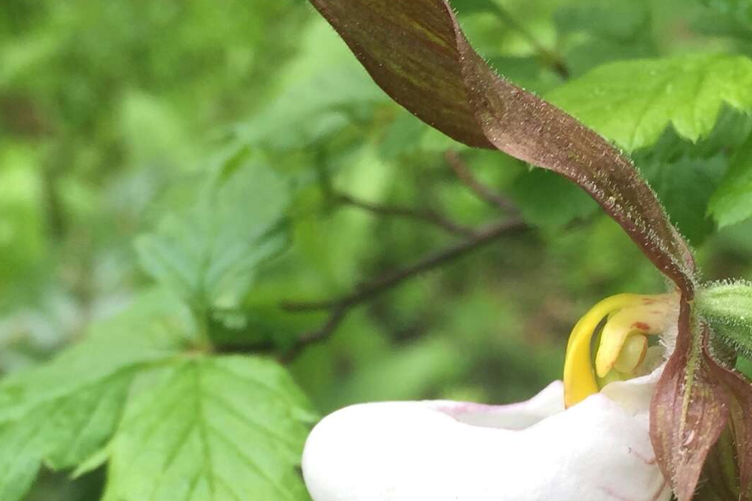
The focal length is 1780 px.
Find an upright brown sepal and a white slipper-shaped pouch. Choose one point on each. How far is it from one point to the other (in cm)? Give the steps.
Upright brown sepal: at (445, 69), depth ~ 12.7 cm
White slipper-shaped pouch: at (495, 486), depth ~ 13.7 cm
Difference across the image ~ 3.0 cm
Depth difference = 13.7 - 12.7 = 1.0 cm
Straight-line distance = sqrt(difference across the image**2 + depth difference**2) = sqrt(3.0**2 + 1.0**2) = 3.2 cm
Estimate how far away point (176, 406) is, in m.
0.164
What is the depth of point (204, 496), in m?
0.158
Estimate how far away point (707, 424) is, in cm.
13.8
